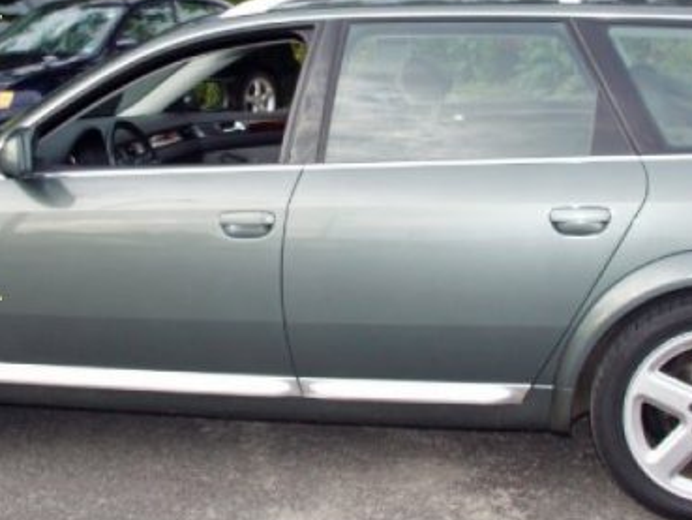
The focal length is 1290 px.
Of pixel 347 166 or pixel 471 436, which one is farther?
pixel 471 436

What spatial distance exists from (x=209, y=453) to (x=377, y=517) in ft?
2.67

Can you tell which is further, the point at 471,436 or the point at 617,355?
the point at 471,436

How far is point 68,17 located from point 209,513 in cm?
857

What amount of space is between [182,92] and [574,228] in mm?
3113

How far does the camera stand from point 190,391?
13.9ft

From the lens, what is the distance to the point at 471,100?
13.5ft

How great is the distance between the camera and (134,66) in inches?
170

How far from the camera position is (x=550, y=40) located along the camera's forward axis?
4.12 metres

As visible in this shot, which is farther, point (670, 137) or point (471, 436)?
point (471, 436)

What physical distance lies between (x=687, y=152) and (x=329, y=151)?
3.68ft

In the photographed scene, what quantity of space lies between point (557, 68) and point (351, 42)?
68 cm

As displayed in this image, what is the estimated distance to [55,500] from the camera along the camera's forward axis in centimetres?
430

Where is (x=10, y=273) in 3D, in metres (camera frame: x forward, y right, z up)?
(4.30, -1.11, -0.04)

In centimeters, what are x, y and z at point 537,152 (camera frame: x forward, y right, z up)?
(402, 60, 33)

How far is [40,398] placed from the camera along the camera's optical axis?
175 inches

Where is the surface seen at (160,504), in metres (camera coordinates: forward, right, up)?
(4.26, -0.60, -0.79)

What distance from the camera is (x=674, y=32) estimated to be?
13.4 ft

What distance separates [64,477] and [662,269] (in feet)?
7.02

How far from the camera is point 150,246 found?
418 centimetres

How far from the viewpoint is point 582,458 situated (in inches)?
181
